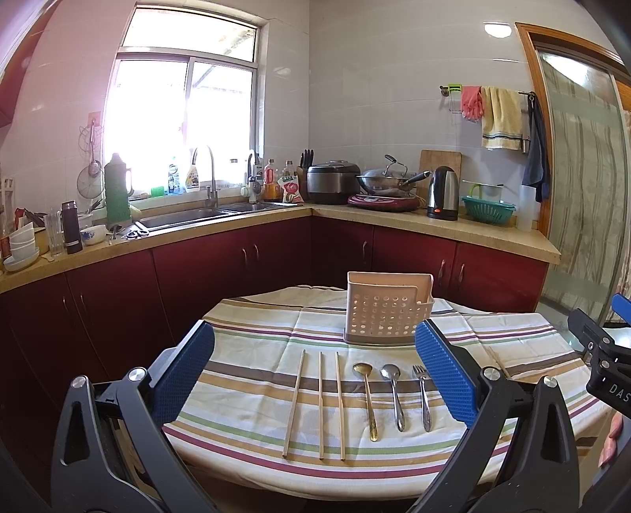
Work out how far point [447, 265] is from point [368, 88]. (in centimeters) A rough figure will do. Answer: about 134 cm
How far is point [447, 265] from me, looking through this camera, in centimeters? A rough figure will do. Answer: about 81 cm
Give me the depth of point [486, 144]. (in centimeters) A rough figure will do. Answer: about 97 cm
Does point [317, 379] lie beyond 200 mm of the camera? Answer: yes
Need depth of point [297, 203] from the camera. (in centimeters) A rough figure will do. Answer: about 135 cm
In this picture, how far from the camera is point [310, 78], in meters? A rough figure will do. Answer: about 1.69 m
